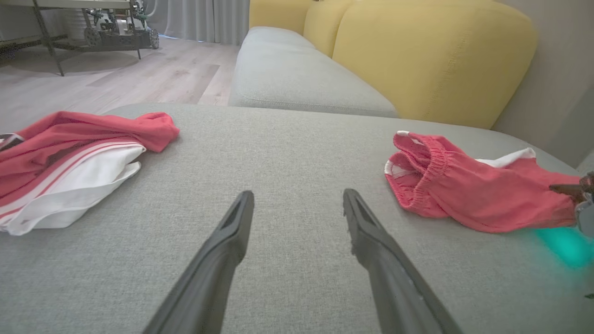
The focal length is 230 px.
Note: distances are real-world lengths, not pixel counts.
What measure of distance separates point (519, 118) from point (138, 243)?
0.96 metres

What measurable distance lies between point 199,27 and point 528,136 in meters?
3.56

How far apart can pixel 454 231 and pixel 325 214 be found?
0.498 ft

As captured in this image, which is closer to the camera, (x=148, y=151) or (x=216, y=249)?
(x=216, y=249)

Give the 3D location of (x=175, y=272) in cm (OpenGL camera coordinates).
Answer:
(-9.7, -9.1, -18.2)

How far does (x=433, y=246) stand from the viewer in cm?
23.6

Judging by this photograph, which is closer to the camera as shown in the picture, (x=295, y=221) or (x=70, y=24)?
(x=295, y=221)

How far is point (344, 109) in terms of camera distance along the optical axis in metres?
0.70

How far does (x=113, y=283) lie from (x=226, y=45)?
3.44 m

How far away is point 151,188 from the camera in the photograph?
0.798 feet

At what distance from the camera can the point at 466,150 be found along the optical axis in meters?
0.41

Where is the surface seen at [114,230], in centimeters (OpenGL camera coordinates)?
(-16.2, -6.3, -20.1)

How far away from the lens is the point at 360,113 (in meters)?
0.72

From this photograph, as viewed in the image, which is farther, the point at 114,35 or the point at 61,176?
the point at 114,35

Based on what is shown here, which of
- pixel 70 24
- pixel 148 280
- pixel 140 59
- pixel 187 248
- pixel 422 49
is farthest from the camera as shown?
pixel 70 24

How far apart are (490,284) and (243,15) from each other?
3614 millimetres

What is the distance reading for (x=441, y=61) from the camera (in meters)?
0.63

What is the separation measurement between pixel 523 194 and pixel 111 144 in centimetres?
47.7

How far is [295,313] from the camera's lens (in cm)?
17.6

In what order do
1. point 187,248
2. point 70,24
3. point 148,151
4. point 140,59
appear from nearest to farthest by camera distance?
point 187,248
point 148,151
point 140,59
point 70,24

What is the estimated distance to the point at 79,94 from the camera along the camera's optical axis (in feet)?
4.06

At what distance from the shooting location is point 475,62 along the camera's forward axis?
603 mm

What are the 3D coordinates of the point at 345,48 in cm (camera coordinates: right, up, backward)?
(29.7, 64.8, -129.3)
